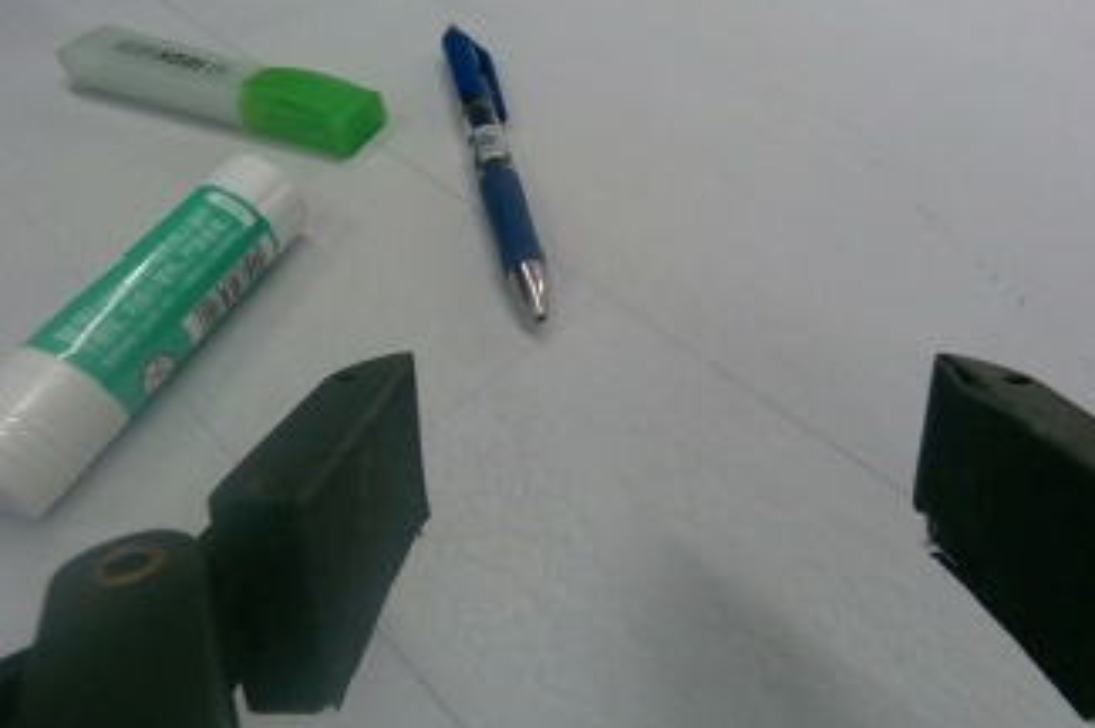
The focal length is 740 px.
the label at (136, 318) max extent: 2.2 in
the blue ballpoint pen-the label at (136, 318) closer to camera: The label
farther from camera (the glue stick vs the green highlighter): The green highlighter
